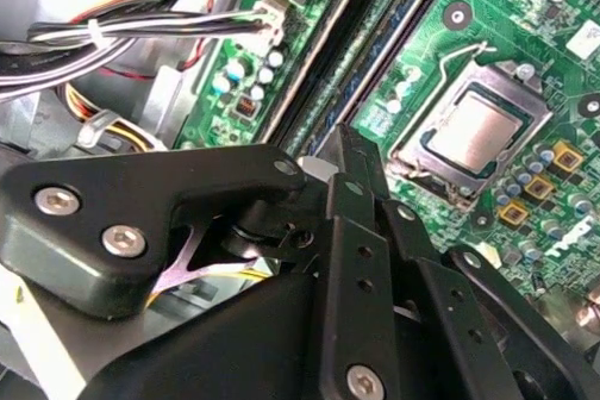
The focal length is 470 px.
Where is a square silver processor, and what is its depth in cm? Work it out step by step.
Position in the image: (477, 130)
Edge pixels: (456, 163), (493, 104)
Apparent size = √((493 - 456)² + (163 - 104)²) = 70 px
Actual size ≈ 3.2 cm
Distance from the camera = focal length · actual size / apparent size = 470 · 3.2 / 70 = 21.5 cm
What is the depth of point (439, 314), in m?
0.09
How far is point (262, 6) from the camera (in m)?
0.18
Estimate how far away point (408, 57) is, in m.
0.20
